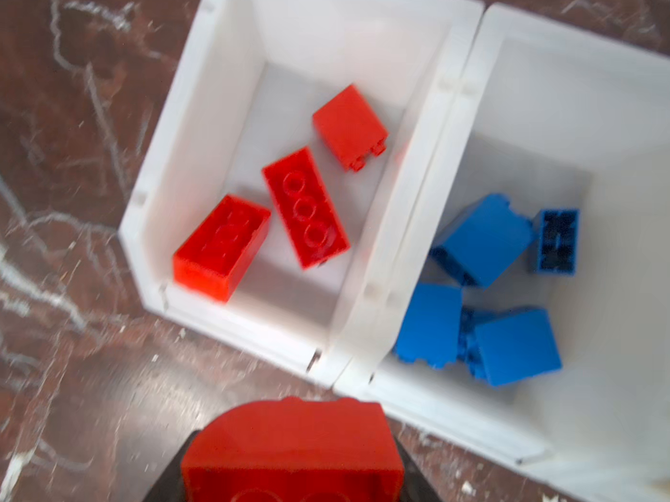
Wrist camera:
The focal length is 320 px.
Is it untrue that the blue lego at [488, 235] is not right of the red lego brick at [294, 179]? yes
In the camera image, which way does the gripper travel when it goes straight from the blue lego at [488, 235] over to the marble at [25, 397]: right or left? left
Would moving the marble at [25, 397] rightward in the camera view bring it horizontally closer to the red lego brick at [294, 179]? yes
